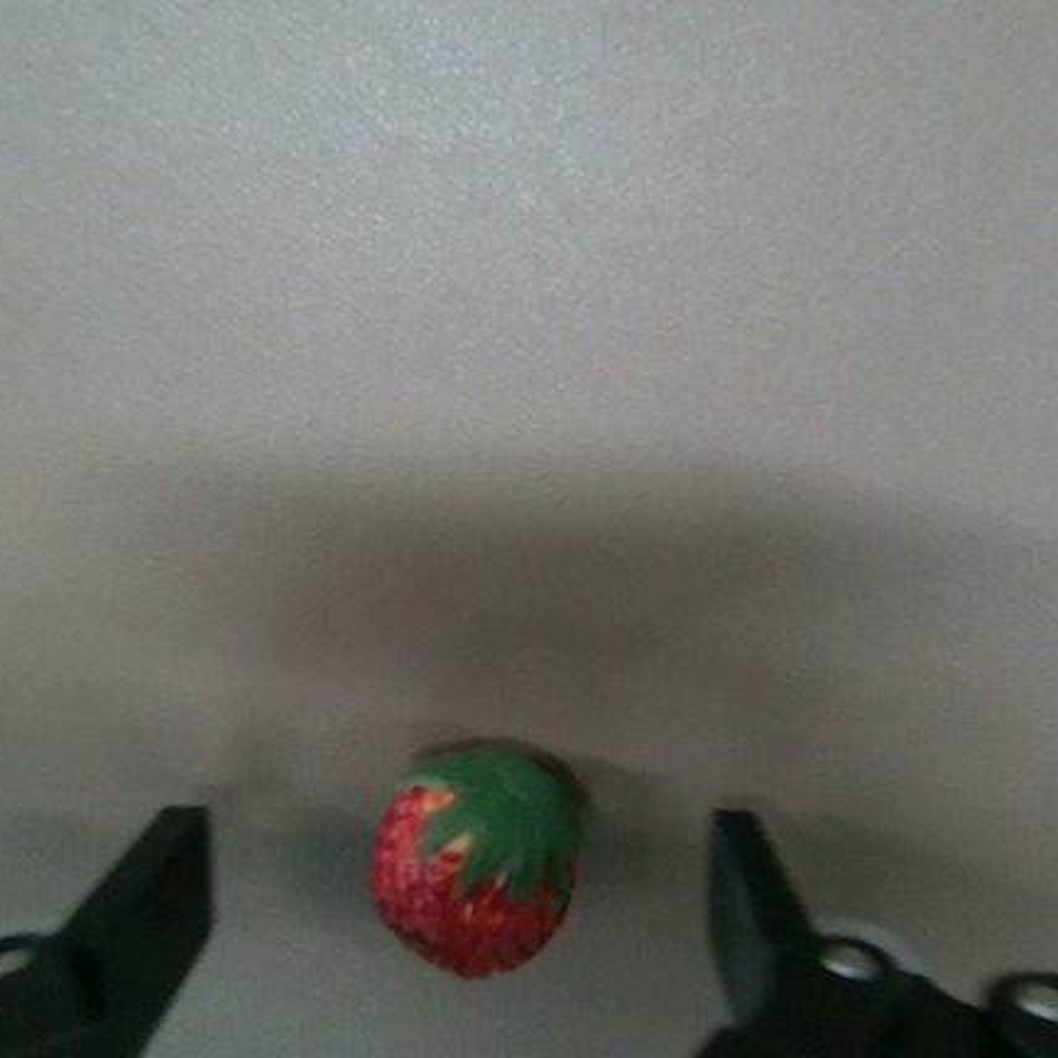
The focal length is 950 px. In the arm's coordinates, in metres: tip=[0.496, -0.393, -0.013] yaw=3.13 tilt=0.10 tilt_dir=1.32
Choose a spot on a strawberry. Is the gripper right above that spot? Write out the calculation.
Strawberry: pixel (481, 826)
Spot straight below the gripper: (459, 839)
Gap right in the picture ≈ 0.006 m
Gap up in the picture ≈ 0.017 m
Picture right, in the arm's axes = (cos(yaw), sin(yaw)) = (cos(3.13), sin(3.13)) = (-1.000, 0.012)
Picture up, in the arm's axes = (-sin(yaw), cos(yaw)) = (-0.012, -1.000)
Move = gap right · picture right + gap up · picture up = 0.006 · (-1.000, 0.012) + 0.017 · (-0.012, -1.000) = (-0.006, -0.017) m
Goal = tip + move = (0.496, -0.393) + (-0.006, -0.017) = (0.490, -0.410) m
Distance to move = √((-0.006)² + (-0.017)²) = 0.018 m
Lined up (within 0.02 m)? 0.018 < 0.02, so yes
